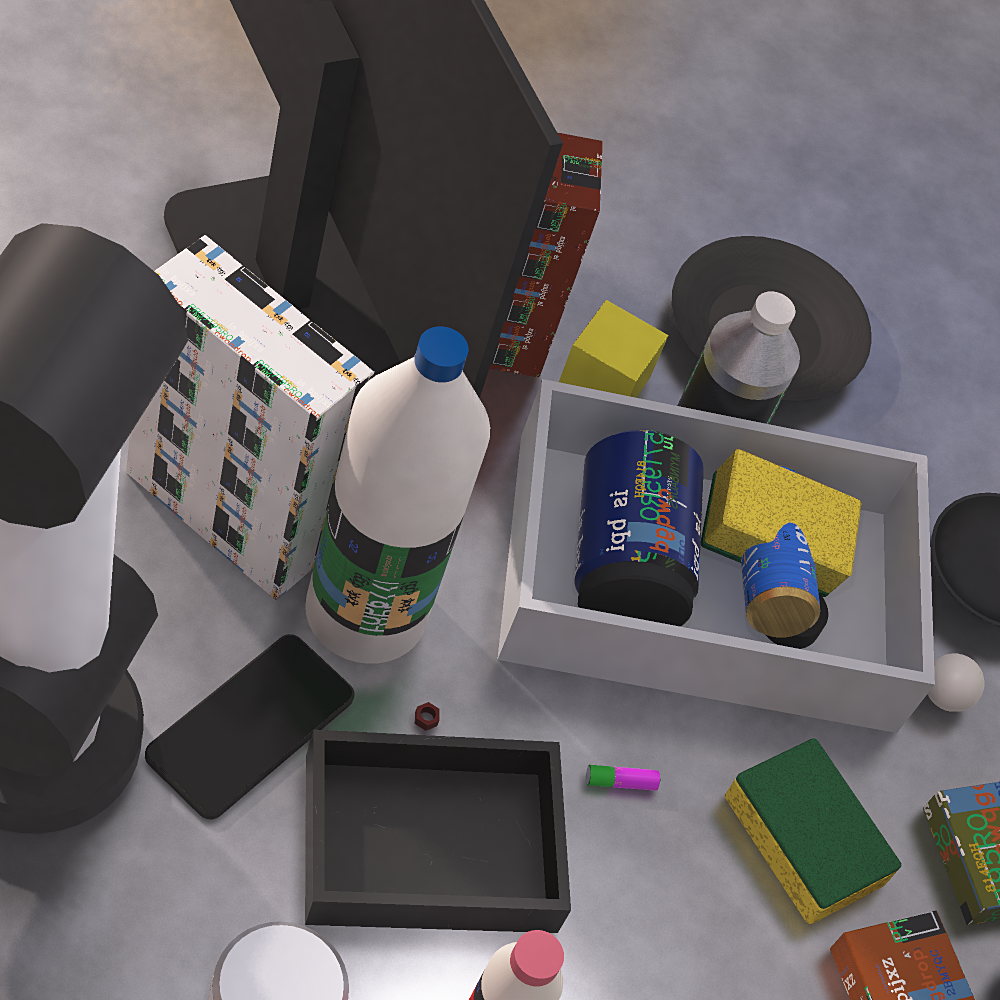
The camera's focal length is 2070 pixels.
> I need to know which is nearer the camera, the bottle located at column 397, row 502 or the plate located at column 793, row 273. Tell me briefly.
Should be the bottle.
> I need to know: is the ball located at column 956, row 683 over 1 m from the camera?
Yes
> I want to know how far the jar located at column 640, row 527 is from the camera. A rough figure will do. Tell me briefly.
Around 1.5 m.
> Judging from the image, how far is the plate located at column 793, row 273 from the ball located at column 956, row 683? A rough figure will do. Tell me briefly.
approx 0.4 m
